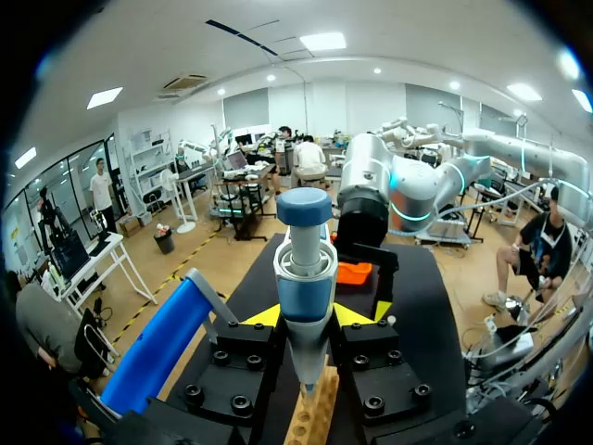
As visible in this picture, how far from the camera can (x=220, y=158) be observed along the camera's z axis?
264.2cm

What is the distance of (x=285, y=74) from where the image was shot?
10.999 ft

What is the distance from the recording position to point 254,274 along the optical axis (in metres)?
0.657

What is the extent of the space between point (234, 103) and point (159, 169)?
10.056 ft

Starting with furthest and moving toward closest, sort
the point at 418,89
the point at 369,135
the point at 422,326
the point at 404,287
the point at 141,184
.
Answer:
1. the point at 418,89
2. the point at 141,184
3. the point at 404,287
4. the point at 422,326
5. the point at 369,135

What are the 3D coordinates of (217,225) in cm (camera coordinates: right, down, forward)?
(-129.4, -9.5, 266.6)

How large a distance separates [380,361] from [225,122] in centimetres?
676.5

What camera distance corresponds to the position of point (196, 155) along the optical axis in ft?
12.909

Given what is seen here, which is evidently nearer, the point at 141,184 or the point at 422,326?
the point at 422,326

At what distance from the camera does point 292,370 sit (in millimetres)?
368

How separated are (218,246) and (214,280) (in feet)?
2.006

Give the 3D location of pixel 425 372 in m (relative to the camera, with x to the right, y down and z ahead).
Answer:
(0.281, 0.329, 0.310)

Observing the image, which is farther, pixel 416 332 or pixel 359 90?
pixel 359 90

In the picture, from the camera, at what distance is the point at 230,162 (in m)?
2.037

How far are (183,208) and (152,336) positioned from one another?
3.948 metres

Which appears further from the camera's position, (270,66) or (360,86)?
(360,86)

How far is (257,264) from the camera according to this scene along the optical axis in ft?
2.308

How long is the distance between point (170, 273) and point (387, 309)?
2.250m

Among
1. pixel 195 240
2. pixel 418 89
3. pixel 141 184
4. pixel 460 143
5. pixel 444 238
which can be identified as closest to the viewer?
pixel 460 143

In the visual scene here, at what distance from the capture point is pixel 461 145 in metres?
1.385

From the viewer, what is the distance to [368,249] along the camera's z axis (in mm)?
275

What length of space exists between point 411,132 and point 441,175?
2.130 metres

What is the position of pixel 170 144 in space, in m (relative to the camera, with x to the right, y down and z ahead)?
(-3.195, -2.085, 3.499)
